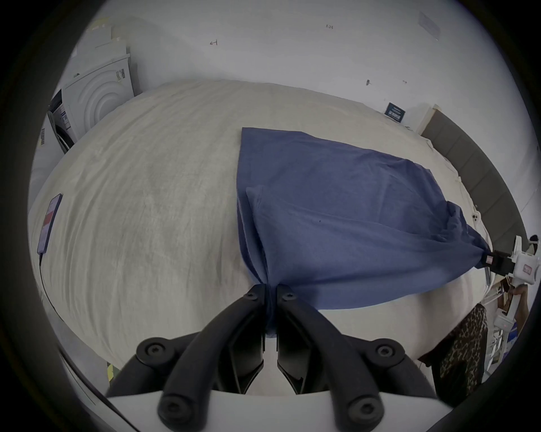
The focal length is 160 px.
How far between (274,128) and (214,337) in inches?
14.72

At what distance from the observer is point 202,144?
0.268m

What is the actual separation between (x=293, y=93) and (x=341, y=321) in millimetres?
782

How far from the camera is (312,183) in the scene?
0.230 meters

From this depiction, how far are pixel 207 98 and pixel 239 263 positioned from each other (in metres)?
0.550

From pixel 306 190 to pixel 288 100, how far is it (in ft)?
1.527

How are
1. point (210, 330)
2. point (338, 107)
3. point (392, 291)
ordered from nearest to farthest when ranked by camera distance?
point (210, 330) → point (392, 291) → point (338, 107)

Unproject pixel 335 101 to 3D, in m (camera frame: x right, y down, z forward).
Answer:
(0.322, -0.576, 0.621)

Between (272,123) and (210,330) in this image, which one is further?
(272,123)

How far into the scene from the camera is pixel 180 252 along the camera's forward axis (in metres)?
0.163

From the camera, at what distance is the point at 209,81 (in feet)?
2.068

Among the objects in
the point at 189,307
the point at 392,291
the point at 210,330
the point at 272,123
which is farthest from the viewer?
the point at 272,123

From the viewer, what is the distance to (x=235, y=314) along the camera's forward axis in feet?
0.228

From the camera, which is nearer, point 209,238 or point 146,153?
point 209,238

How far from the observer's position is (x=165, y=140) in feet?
0.874

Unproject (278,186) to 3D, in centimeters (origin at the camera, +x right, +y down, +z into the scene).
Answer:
(1.0, -4.2, 21.9)

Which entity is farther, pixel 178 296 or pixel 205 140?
pixel 205 140

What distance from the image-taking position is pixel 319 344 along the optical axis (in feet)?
0.158

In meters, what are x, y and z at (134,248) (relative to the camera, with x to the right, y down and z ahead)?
(-0.175, 0.042, 0.153)

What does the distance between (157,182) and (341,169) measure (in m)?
0.308

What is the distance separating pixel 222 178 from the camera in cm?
22.9

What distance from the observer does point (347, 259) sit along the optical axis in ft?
0.552

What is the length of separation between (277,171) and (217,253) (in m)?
0.145
